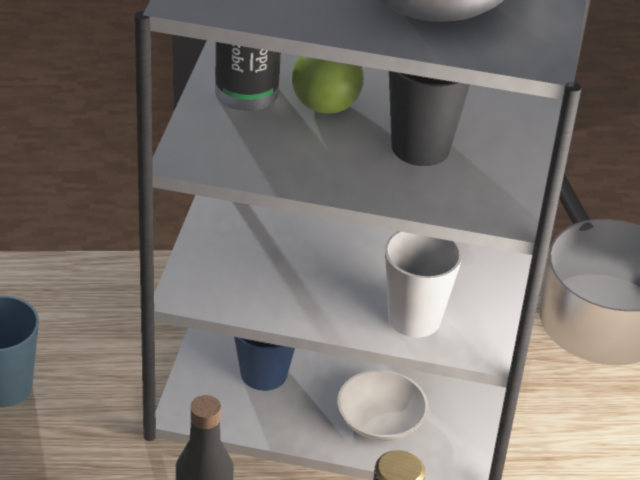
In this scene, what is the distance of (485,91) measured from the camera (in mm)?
1746

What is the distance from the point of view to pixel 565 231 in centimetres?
203.8

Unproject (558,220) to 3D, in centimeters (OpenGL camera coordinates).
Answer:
(49.3, 4.0, -333.6)

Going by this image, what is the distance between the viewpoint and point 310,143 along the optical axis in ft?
5.445

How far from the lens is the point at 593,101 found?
11.995 ft

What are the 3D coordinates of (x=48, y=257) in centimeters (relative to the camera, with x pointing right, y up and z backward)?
(-35.0, -2.3, -208.4)

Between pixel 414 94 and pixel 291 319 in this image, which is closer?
pixel 414 94

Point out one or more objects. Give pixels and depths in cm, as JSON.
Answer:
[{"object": "pot", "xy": [600, 279], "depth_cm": 210.8}, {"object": "bowl", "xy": [382, 405], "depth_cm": 189.7}]

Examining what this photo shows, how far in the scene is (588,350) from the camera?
1.989 m

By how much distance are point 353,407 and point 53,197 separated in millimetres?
1551

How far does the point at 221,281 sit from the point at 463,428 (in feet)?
1.130

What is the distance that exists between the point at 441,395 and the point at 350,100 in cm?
42.8

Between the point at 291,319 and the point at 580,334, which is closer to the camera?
the point at 291,319

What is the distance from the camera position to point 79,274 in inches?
81.24

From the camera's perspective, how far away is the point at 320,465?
183.8 centimetres

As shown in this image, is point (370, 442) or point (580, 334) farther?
point (580, 334)

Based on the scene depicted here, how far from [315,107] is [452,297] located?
270mm

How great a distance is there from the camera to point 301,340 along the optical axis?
1.714 m
